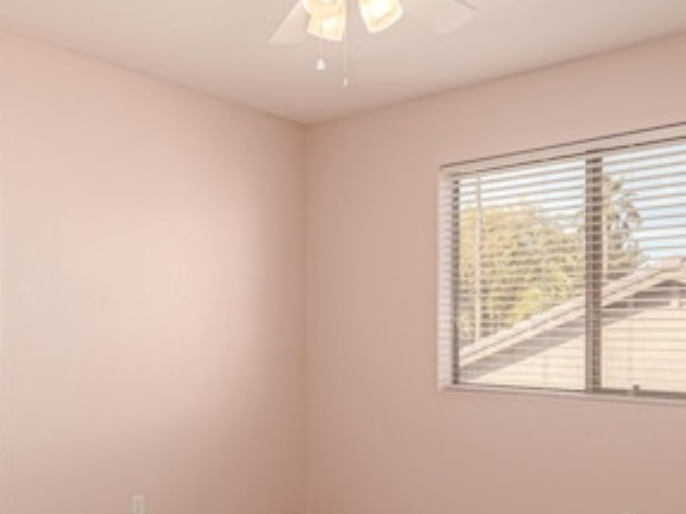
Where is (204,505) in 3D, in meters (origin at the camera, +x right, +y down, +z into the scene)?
(-0.77, 1.37, 3.96)

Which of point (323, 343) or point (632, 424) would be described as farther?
point (323, 343)

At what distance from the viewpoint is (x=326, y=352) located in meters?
4.61

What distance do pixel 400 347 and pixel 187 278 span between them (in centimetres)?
126

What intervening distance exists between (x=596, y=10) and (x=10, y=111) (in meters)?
2.47

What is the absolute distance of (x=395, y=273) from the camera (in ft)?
14.2

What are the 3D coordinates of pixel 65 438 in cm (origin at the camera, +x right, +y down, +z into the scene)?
(-129, 84, 332)

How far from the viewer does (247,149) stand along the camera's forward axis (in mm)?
4397

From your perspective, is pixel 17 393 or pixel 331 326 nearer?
pixel 17 393

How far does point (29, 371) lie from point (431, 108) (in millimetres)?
2498

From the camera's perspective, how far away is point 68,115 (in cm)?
346

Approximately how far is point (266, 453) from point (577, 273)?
2.03 metres

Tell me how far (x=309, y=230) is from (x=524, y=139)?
148cm

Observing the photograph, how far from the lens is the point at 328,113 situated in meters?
4.55

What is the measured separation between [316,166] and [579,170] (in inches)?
64.3

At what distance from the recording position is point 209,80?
12.8 feet

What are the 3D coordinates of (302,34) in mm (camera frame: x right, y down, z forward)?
(-147, -741, 2616)

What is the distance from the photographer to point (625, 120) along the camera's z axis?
3.58 metres

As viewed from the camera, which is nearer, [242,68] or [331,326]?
[242,68]

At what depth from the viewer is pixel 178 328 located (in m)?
3.92

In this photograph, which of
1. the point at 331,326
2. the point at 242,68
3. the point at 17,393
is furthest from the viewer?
the point at 331,326

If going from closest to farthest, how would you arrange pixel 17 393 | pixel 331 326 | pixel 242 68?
1. pixel 17 393
2. pixel 242 68
3. pixel 331 326

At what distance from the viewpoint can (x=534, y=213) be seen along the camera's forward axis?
392 cm
